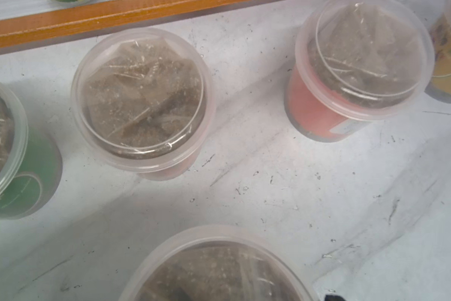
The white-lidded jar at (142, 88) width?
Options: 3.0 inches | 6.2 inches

3.0 inches

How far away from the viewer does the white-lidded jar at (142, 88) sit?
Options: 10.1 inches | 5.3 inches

5.3 inches

